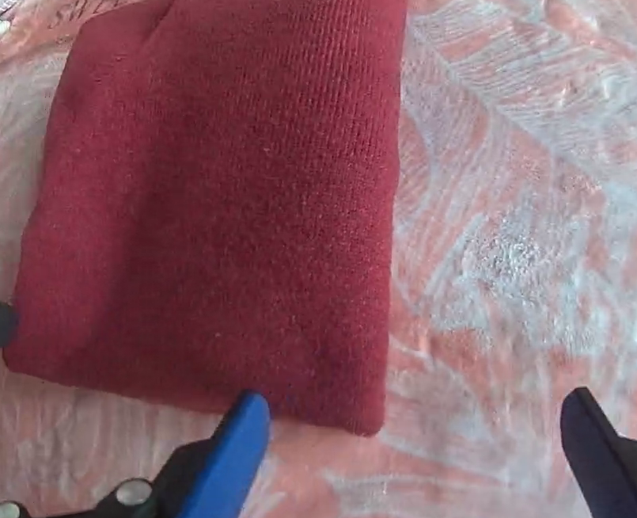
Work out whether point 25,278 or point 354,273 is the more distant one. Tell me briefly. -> Depth comparison of point 25,278 and point 354,273: the farther is point 25,278.
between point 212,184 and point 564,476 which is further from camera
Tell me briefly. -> Comparing point 212,184 with point 564,476, the object at greater depth is point 212,184.
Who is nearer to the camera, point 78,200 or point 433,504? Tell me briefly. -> From the camera's viewpoint, the closer of point 78,200 and point 433,504 is point 433,504.
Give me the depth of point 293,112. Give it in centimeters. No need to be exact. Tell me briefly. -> Point 293,112 is at a depth of 19 cm.
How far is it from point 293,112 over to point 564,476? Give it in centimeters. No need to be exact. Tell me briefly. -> distance from point 293,112 to point 564,476 is roughly 18 cm
